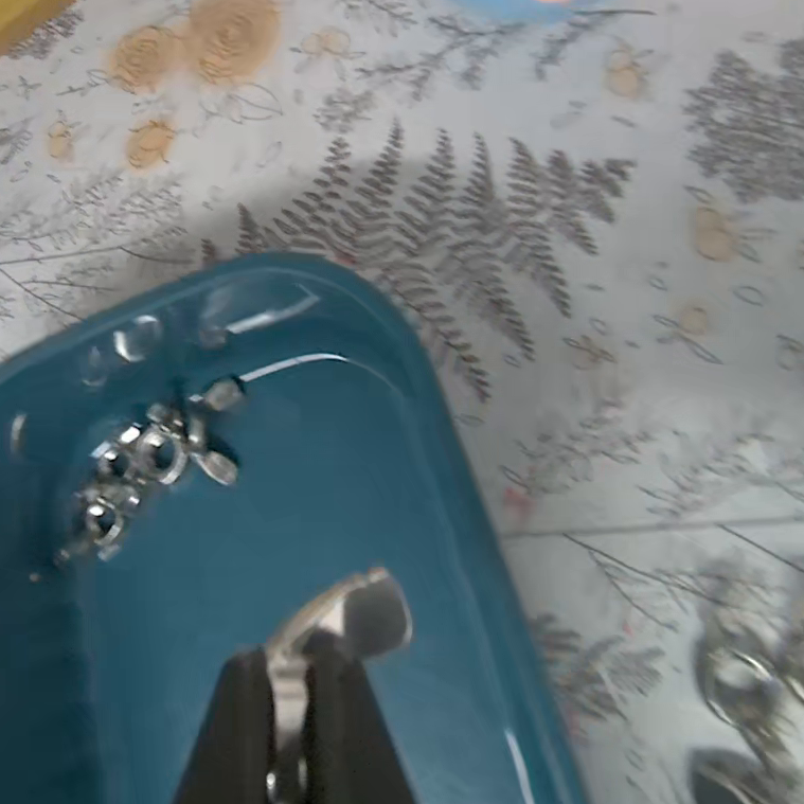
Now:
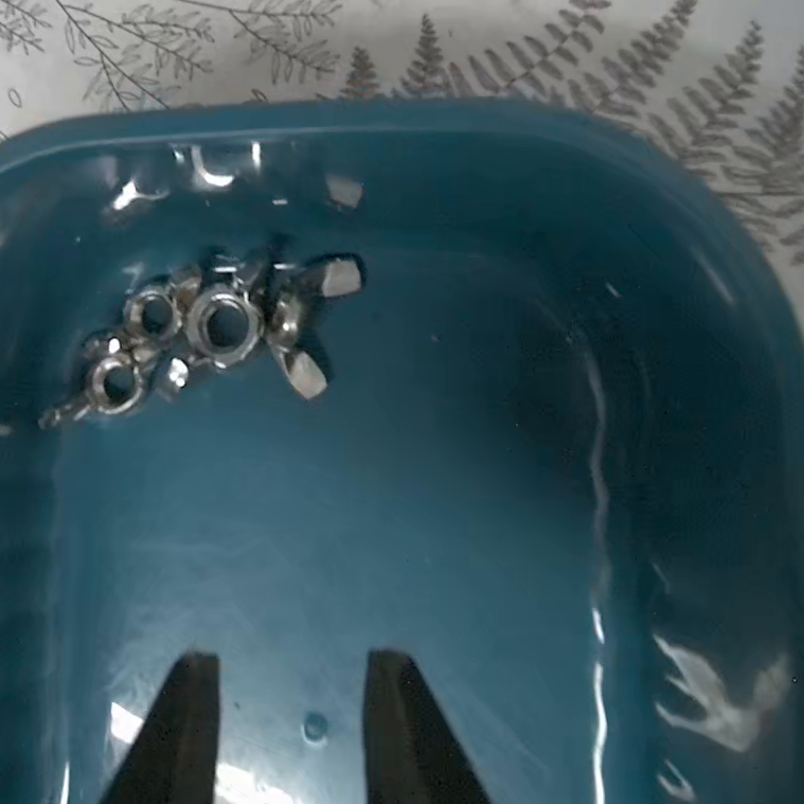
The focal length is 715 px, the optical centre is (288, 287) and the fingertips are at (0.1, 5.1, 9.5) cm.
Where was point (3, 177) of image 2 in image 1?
out of view
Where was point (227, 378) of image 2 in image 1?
[173, 490]
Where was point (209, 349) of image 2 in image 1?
[154, 472]
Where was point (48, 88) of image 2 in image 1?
[21, 340]
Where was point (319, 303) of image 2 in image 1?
[214, 416]
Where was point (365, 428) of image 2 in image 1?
[271, 487]
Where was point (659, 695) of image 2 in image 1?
[503, 604]
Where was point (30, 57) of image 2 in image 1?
[6, 324]
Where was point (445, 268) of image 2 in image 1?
[292, 360]
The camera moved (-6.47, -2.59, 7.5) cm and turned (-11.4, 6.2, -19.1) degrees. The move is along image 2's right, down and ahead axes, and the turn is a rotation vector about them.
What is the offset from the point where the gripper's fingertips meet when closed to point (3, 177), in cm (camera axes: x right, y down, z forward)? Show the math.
Same point in image 1: out of view, so can't triangulate
Depth ≈ 13.1 cm
Right of the camera = (x − centre x) × depth ÷ focal length = (3 − 288) × 13.1 ÷ 715 = -5.2 cm
Down from the camera = (y − centre y) × depth ÷ focal length = (177 − 287) × 13.1 ÷ 715 = -2.0 cm
Offset = (right, down, depth) − fingertips = (-5.2, -2.0, 13.1) − (0.1, 5.1, 9.5) = (-5.3, -7.1, 3.6) cm
Between the fingers? no
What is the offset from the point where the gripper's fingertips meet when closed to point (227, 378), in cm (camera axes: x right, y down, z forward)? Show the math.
Same point in image 1: (173, 490)
Lens distortion: small
With the camera's turn undone = (173, 490) rotated by (11.4, -6.2, 19.1) degrees = (61, 288)
Parallax in x = 61 − 227 = -166 px
Pixels from centre = 61 − 288 = -227 px
Depth = (focal length × move right − pixels from centre × move ahead) ÷ parallax = (715 × (-6.47) − (-227) × 7.5) ÷ (-166) = (-4626.05 − (-1702.5)) ÷ (-166) = -2923.55 ÷ (-166) = 17.6 cm
Right of the camera ≈ -1.5 cm
Down from the camera ≈ 2.1 cm
Offset = (right, down, depth) − fingertips = (-1.5, 2.1, 17.6) − (0.1, 5.1, 9.5) = (-1.6, -3.0, 8.1) cm
Between the fingers? no
